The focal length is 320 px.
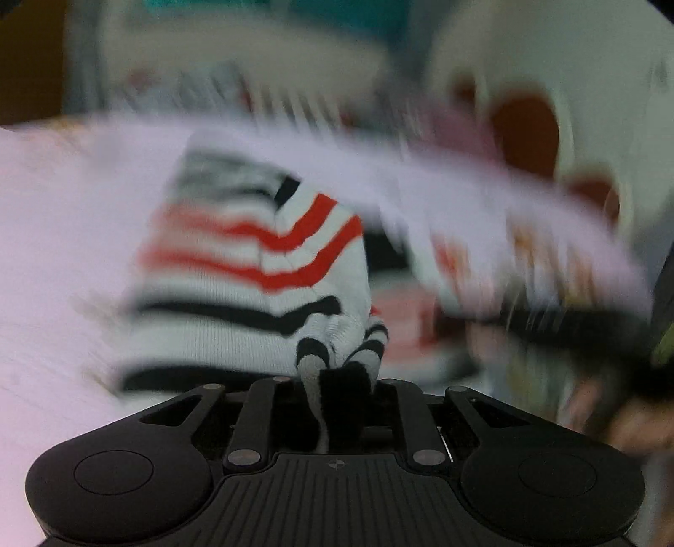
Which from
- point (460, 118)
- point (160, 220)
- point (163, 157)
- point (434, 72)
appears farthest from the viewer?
point (434, 72)

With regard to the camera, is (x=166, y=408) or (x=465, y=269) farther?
(x=465, y=269)

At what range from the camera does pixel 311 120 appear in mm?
1335

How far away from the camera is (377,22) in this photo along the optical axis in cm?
135.3

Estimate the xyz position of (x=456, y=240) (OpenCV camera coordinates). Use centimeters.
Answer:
(16.2, -6.9, 40.8)

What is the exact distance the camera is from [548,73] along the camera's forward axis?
0.996 metres

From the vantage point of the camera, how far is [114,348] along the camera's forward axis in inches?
7.19

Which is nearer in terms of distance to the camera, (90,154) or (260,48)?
(90,154)

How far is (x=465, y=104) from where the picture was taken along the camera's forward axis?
1547 millimetres

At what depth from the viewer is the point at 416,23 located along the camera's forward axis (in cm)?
129.4

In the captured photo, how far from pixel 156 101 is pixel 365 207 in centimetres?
107.2

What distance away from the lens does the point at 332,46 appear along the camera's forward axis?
1.421m

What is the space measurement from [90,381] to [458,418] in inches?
8.71

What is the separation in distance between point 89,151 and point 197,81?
1.012 m

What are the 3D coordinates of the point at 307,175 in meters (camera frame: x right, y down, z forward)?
(-0.040, -0.153, 0.402)

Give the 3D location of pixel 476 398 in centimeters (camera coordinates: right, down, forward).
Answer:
(4.3, 3.4, 8.8)

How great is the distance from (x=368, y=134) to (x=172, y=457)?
4.329ft

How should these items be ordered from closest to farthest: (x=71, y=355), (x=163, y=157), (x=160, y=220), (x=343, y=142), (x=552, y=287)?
1. (x=71, y=355)
2. (x=160, y=220)
3. (x=163, y=157)
4. (x=552, y=287)
5. (x=343, y=142)

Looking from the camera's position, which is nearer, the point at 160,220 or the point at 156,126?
the point at 160,220

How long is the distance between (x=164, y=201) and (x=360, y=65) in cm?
178.4

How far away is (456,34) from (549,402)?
2106 mm

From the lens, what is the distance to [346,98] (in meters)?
1.656

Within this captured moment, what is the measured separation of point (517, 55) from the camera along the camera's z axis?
1.159 metres
